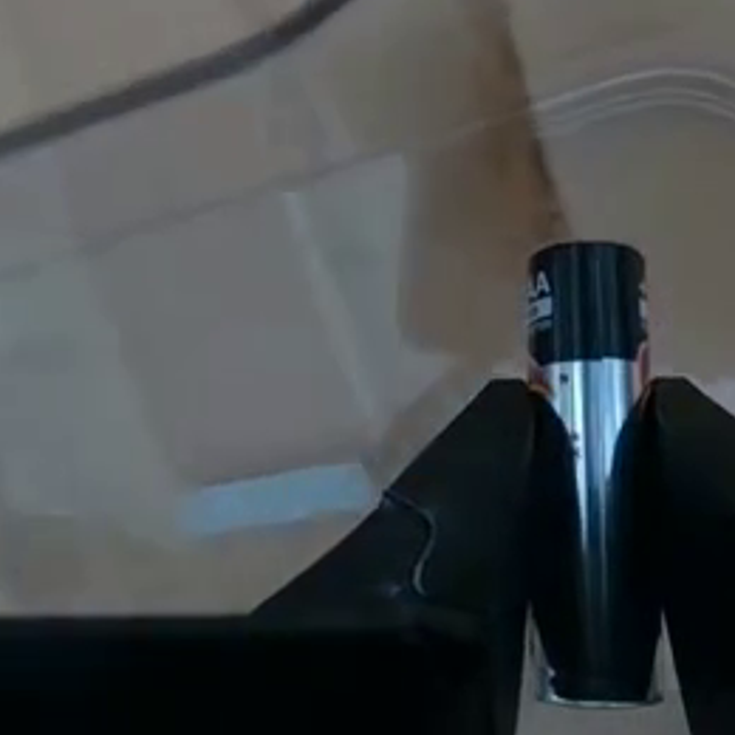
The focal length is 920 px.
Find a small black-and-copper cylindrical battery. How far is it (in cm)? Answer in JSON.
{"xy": [595, 606], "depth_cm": 8.4}
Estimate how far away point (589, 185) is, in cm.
15.0
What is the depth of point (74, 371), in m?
0.180
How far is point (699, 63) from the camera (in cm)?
14.3
